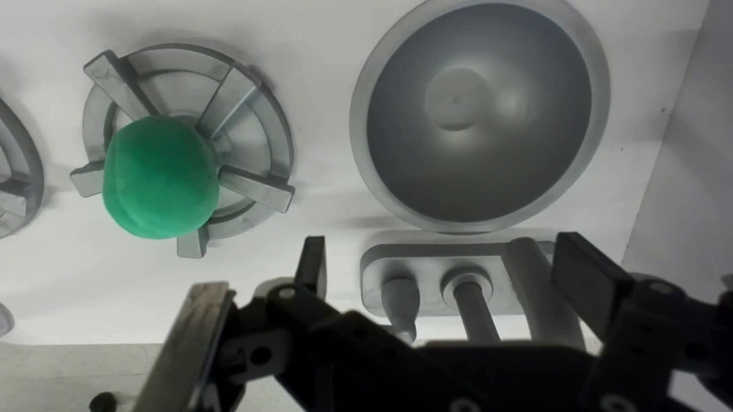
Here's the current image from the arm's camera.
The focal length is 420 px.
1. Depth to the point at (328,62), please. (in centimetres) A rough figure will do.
Approximately 24 cm.
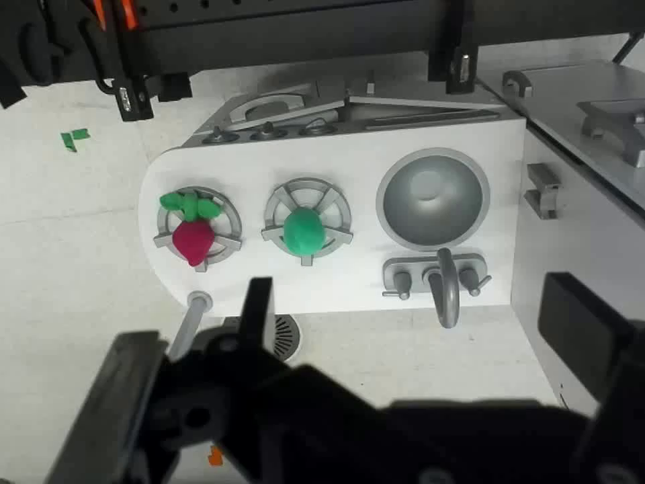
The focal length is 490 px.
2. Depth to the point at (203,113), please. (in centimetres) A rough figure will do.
Approximately 111 cm.
